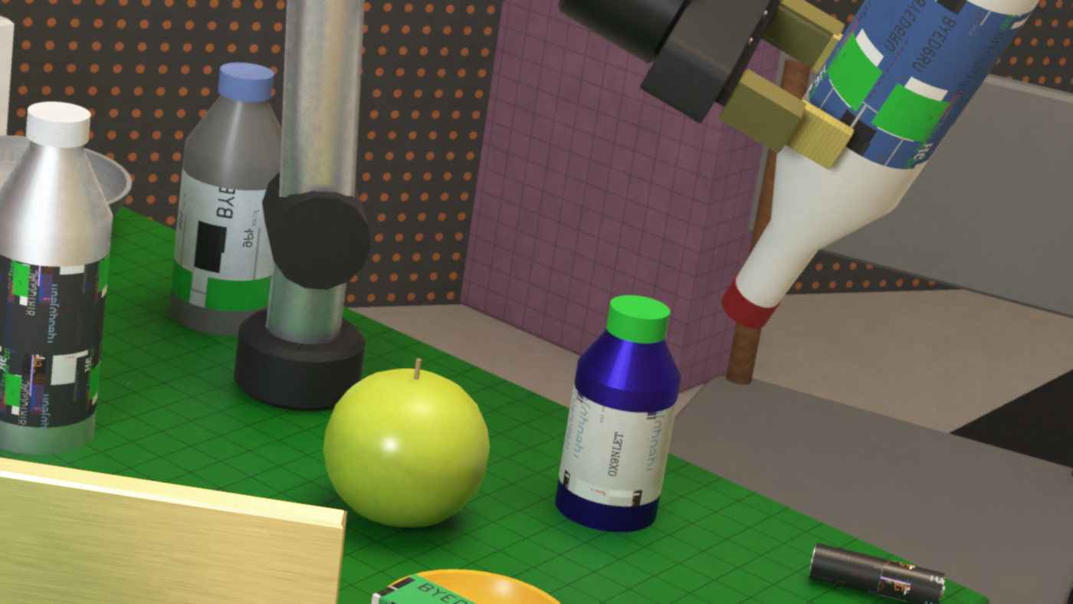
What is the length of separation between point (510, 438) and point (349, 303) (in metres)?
2.63

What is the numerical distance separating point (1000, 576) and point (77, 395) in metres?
1.32

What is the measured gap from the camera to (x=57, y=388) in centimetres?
125.4

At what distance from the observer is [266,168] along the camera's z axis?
1.41 m

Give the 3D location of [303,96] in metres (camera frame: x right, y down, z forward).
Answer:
(-0.120, -0.106, 1.303)

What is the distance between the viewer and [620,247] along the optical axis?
3.83 metres

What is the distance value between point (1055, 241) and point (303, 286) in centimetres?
139.0

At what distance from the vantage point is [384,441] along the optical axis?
120.7 centimetres

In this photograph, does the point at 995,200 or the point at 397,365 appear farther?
the point at 995,200

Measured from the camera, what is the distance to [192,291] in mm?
1432

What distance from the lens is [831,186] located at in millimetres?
1367

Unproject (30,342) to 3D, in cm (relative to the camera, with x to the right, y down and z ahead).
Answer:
(-24.9, 2.0, 124.2)

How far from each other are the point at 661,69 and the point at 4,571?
61.1 cm

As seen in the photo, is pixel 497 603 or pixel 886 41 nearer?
pixel 497 603

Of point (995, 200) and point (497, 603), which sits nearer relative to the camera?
point (497, 603)

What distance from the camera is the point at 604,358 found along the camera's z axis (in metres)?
1.25

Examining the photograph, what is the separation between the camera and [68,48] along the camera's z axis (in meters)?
3.62

